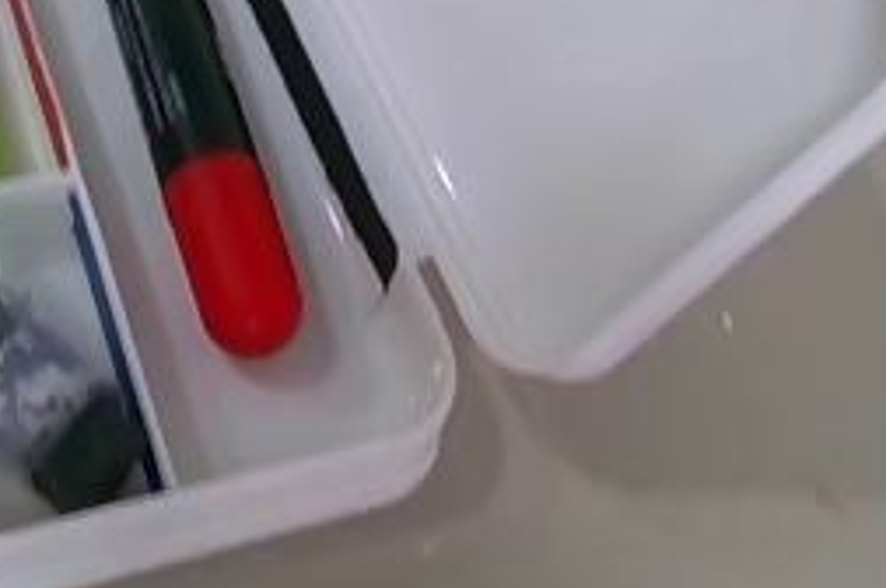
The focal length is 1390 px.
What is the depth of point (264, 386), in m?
0.23
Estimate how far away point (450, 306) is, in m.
0.24
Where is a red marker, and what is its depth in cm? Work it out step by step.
Pixel: (187, 113)
Endpoints: (137, 105), (228, 78)
Apparent size = sqrt((228 - 137)^2 + (105 - 78)^2) = 95 px
True size: about 1.7 cm
Distance = focal length * true size / apparent size = 1390 * 1.7 / 95 = 24.9 cm
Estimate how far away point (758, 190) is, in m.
0.18
